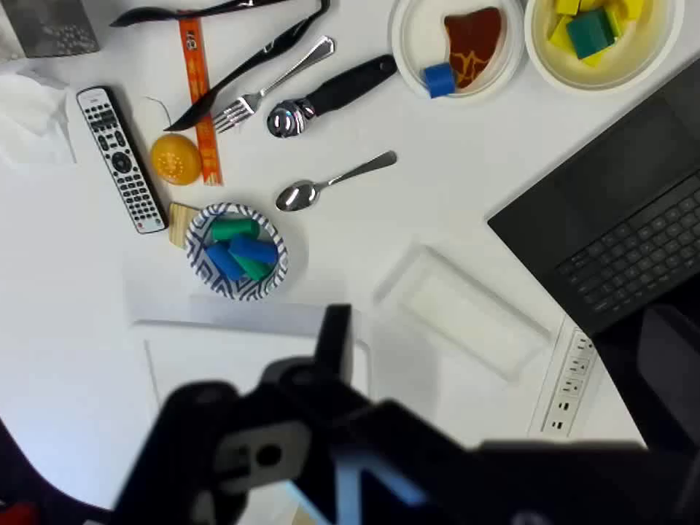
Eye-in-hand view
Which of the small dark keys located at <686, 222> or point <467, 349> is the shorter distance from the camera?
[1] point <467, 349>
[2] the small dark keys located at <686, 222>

2

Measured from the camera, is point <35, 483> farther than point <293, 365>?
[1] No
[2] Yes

2

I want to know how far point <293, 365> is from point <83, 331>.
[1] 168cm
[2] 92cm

2

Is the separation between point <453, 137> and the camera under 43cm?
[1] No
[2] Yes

1

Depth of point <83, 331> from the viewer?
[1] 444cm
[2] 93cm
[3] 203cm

2

